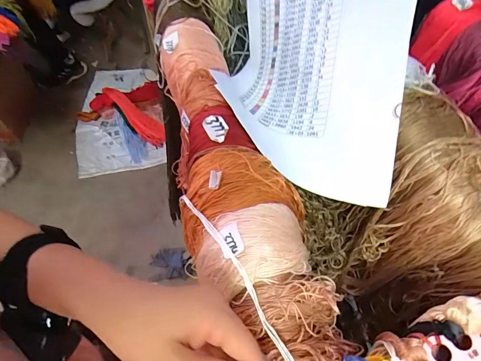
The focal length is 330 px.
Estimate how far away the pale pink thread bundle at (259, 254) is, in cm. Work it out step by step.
Edge pixels: (195, 268), (302, 231)
Real span: about 9.8 cm
Apparent span = sqrt((302 - 195)^2 + (268 - 231)^2) = 113 px
Depth = focal length * real span / apparent span = 330 * 9.8 / 113 = 28.6 cm
